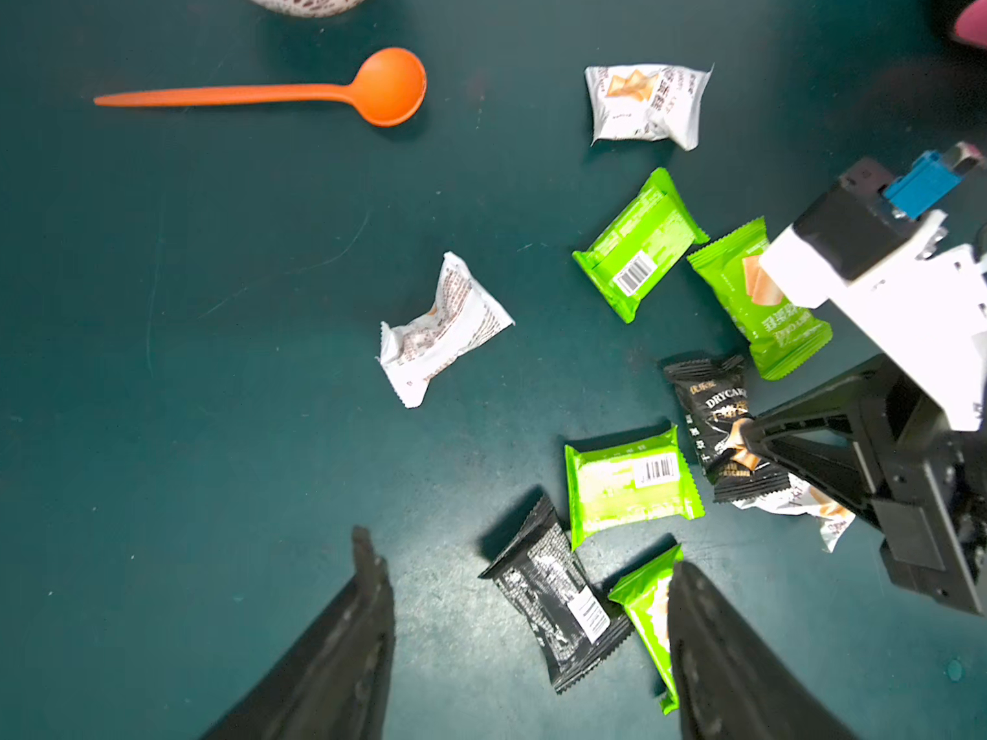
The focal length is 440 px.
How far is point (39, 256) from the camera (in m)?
0.228
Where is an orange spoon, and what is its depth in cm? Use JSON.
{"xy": [386, 91], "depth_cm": 24.7}
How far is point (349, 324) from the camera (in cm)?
24.8
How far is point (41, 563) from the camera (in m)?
0.219
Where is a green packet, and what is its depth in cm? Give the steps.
Location: (653, 231)
Opposite edges: (599, 290), (683, 204)
Size in the image = sqrt((683 - 599)^2 + (290 - 204)^2) = 120 px
Real size ≈ 7.3 cm
Distance = focal length * real size / size in the image = 440 * 7.3 / 120 = 26.8 cm
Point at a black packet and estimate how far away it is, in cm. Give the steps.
Location: (580, 625)
Opposite edges: (514, 537), (599, 663)
Size in the image = sqrt((599 - 514)^2 + (663 - 537)^2) = 152 px
Real size ≈ 8.1 cm
Distance = focal length * real size / size in the image = 440 * 8.1 / 152 = 23.4 cm
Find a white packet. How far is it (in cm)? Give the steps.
Location: (468, 317)
Opposite edges: (384, 370), (481, 286)
Size in the image = sqrt((481 - 384)^2 + (370 - 286)^2) = 128 px
Real size ≈ 6.5 cm
Distance = focal length * real size / size in the image = 440 * 6.5 / 128 = 22.3 cm
